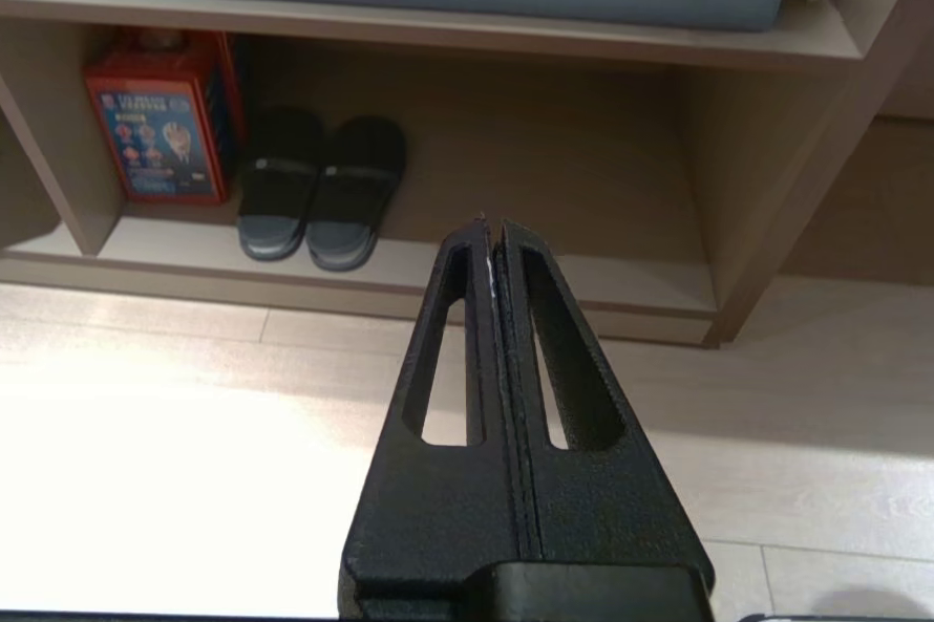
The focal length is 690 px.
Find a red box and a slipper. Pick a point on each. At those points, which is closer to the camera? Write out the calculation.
Red box: pixel (166, 100), depth ≈ 80.3 cm
Slipper: pixel (367, 145), depth ≈ 95.9 cm
Compare the depths: 80.3 < 95.9
Closer to the camera: red box
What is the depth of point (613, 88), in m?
1.10
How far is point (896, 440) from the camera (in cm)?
80.4
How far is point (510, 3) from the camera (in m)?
0.59
